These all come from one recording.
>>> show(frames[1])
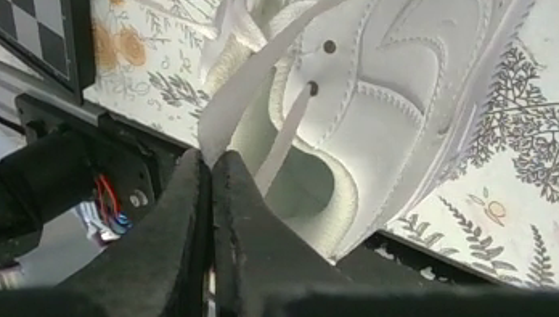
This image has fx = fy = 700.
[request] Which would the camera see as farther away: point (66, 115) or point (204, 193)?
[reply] point (66, 115)
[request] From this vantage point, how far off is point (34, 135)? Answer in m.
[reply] about 0.591 m
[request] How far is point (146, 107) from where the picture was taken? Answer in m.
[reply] about 0.480 m
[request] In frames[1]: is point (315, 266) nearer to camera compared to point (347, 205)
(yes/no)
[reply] yes
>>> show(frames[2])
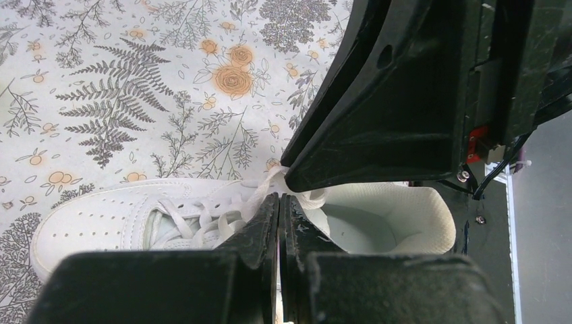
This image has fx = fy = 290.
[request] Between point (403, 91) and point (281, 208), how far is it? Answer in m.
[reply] about 0.066 m
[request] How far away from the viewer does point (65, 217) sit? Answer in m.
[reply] about 0.190 m
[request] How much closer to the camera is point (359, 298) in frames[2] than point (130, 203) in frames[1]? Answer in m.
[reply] 0.506 m
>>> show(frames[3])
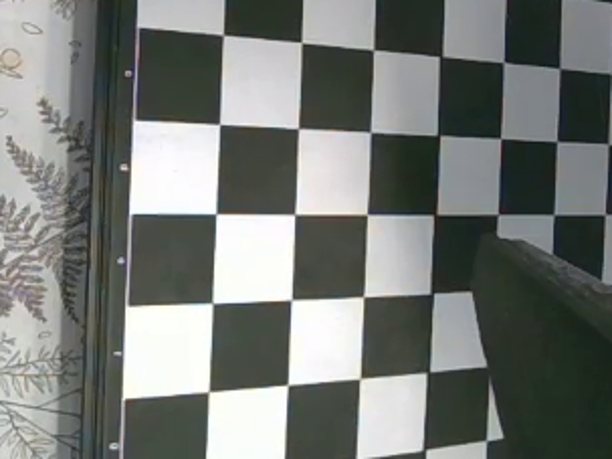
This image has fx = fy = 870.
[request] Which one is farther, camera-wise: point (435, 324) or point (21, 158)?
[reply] point (435, 324)
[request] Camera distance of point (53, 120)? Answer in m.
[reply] about 0.332 m
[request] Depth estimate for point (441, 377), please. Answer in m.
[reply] about 0.410 m
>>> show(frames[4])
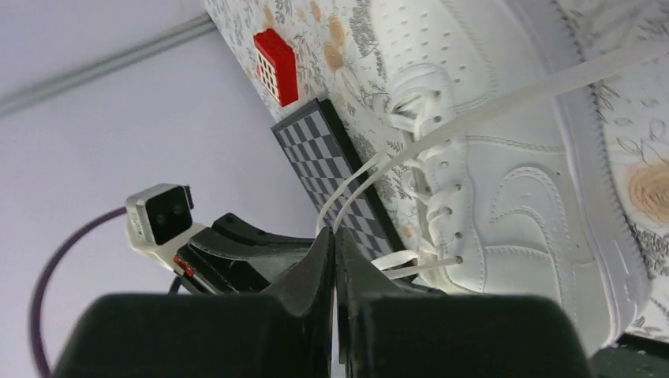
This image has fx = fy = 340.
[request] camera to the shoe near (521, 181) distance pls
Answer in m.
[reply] about 0.180 m
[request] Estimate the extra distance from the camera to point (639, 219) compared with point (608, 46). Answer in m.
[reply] about 0.032 m
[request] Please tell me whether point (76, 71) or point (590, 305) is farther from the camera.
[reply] point (76, 71)
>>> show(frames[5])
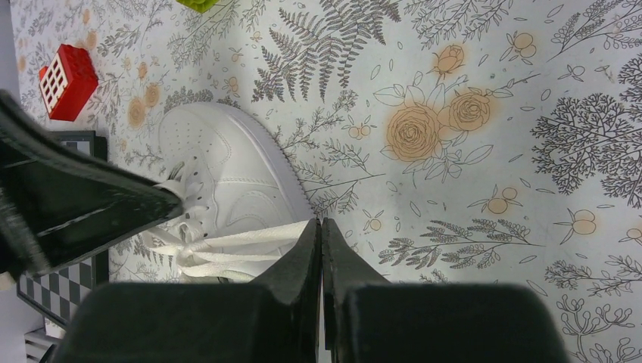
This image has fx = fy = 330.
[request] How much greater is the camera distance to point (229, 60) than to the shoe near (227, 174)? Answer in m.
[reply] about 0.070 m
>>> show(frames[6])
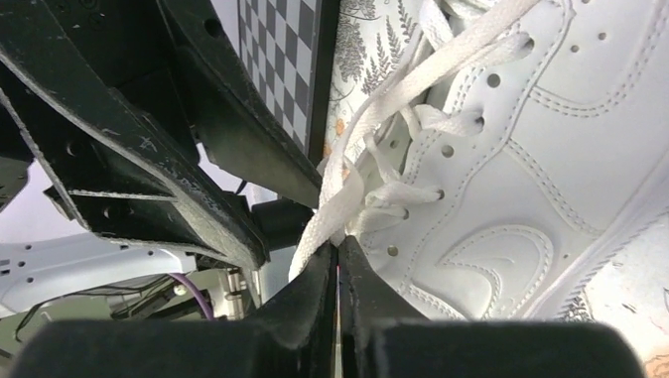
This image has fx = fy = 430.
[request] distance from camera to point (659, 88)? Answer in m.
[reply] about 0.113 m
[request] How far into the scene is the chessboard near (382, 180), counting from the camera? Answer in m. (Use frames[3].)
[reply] about 0.383 m
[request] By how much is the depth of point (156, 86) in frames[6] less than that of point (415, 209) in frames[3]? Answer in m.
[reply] 0.215 m
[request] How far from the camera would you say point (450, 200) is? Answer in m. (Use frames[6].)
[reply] about 0.142 m
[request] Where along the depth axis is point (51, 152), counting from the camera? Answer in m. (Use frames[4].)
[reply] about 0.717 m
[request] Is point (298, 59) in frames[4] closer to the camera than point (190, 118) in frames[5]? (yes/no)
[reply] no
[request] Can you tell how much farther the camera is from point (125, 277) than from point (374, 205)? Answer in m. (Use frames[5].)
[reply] about 0.196 m
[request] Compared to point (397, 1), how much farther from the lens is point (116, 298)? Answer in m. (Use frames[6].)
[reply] about 0.615 m
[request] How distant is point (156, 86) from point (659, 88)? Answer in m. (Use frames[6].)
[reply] about 0.174 m
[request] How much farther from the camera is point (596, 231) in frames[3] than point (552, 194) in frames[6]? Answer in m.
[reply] 0.316 m
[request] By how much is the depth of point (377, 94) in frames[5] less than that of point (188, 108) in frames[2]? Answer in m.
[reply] 0.049 m
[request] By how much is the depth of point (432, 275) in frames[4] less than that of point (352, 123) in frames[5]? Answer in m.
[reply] 0.066 m
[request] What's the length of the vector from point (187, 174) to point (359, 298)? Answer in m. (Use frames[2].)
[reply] about 0.269 m
